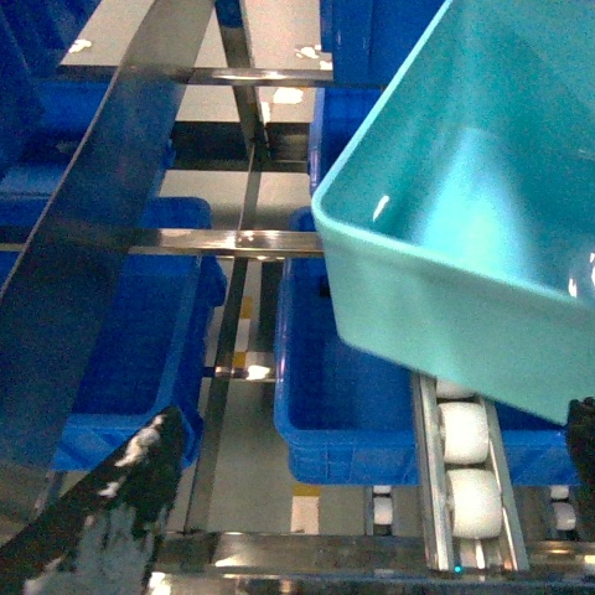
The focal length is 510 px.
the white roller track width (real): 2.3 centimetres
farthest of the bin and the white roller track: The bin
